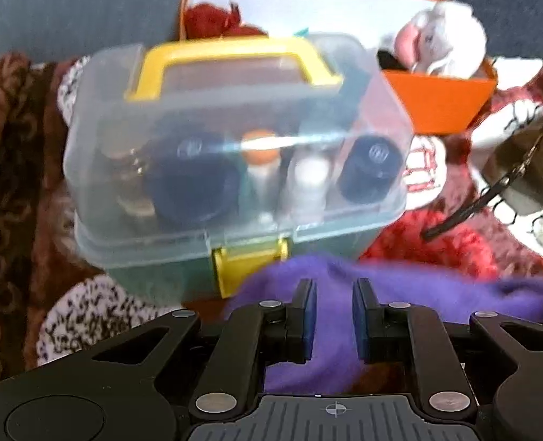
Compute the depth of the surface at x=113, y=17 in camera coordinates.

About 42.7 centimeters from the camera.

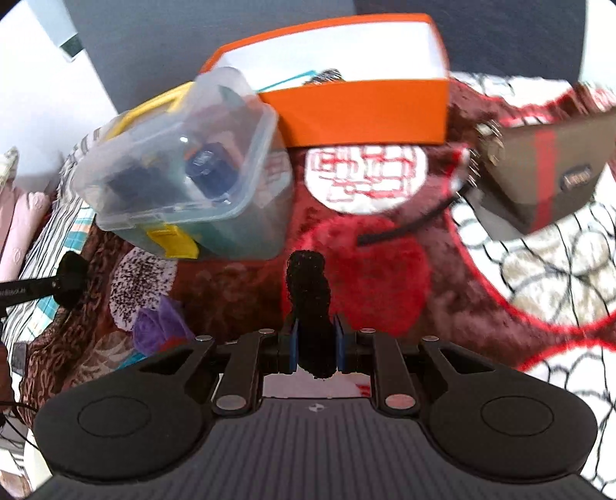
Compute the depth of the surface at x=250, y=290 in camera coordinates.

About 31.3 centimeters from the camera.

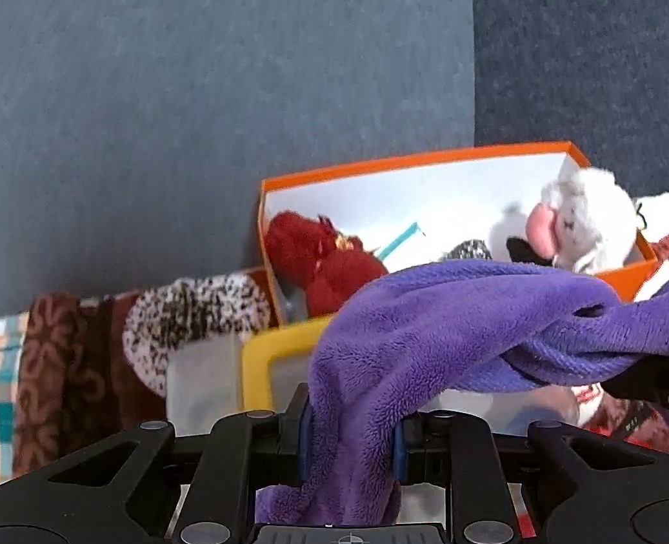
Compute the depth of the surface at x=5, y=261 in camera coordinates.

About 45.6 centimeters from the camera.

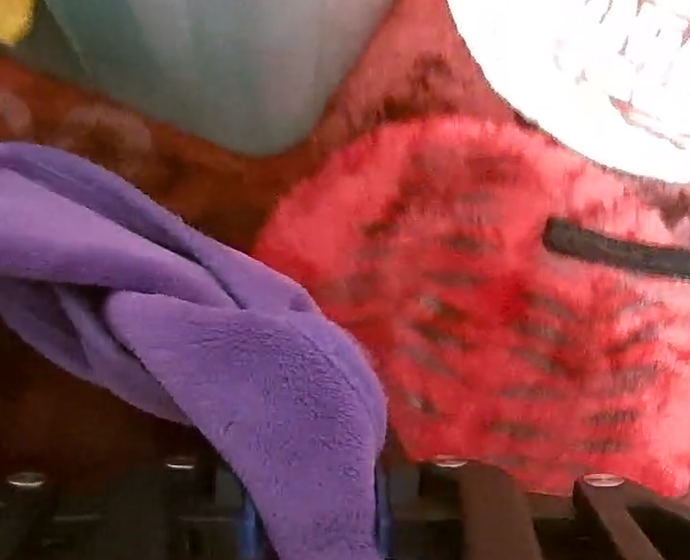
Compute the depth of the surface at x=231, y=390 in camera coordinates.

About 11.2 centimeters from the camera.

